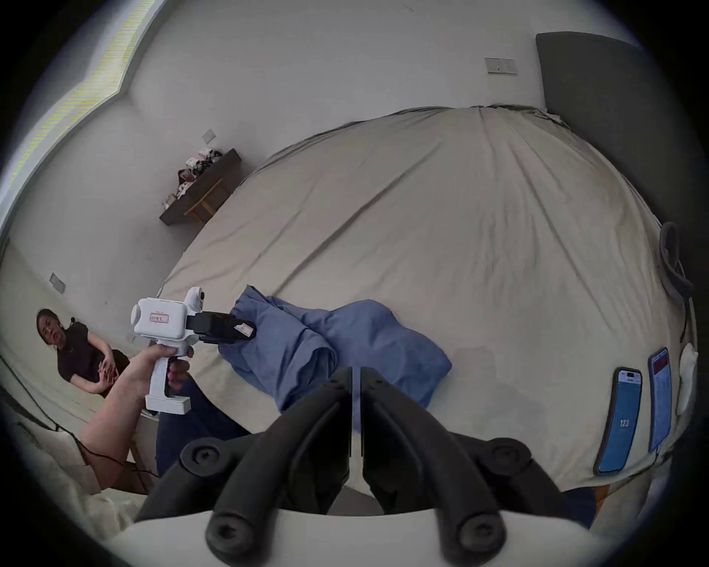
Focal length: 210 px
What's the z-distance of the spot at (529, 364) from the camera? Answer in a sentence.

From the viewpoint of this photo, the spot at (529, 364) is 18.8 cm away.

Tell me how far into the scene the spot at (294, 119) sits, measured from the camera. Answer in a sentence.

The spot at (294, 119) appears at a camera distance of 113.5 cm.

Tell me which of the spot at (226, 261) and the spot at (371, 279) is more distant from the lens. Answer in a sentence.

Of the spot at (226, 261) and the spot at (371, 279), the one farther from the camera is the spot at (226, 261).

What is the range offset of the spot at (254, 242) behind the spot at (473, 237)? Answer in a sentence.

Compared with the spot at (473, 237), the spot at (254, 242) is farther from the lens by 27.0 cm.

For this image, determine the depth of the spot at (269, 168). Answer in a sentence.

From where the picture was taken, the spot at (269, 168) is about 114.1 cm away.

